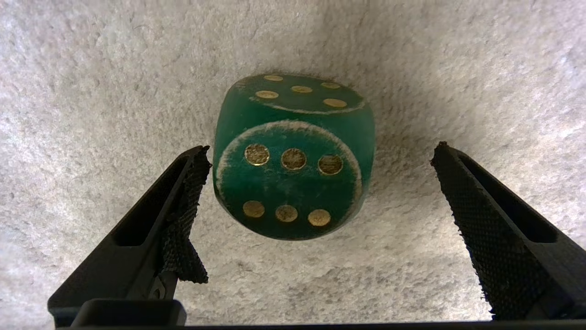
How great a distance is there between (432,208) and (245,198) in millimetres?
102

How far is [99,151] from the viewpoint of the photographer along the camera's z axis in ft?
0.487

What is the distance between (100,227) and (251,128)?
14.4 centimetres

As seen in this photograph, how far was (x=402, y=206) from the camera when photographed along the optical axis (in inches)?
5.99

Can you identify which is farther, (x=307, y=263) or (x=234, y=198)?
(x=307, y=263)

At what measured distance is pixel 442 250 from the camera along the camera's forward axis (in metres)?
0.165

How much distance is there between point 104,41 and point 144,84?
21 mm

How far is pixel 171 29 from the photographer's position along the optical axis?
0.114 m

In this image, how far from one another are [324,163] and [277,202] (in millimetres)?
21

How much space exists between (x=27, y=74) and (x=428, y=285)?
23.4 cm

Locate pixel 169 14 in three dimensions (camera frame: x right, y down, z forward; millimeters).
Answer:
(-47, -56, 112)

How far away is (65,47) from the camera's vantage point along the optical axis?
12.2 cm

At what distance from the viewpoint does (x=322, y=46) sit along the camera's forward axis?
4.36 inches

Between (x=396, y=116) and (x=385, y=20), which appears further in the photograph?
(x=396, y=116)

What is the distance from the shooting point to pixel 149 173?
0.501 feet

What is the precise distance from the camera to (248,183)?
3.75 inches

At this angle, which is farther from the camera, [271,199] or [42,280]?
[42,280]

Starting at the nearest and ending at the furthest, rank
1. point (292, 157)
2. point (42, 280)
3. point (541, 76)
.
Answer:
point (292, 157) < point (541, 76) < point (42, 280)

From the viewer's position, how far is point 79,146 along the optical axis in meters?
0.147

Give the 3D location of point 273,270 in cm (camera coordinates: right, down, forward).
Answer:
(-1.4, 6.6, 18.2)

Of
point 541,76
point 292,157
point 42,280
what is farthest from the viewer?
point 42,280

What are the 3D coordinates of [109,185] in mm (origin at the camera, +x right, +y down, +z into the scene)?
(-100, 12, 160)
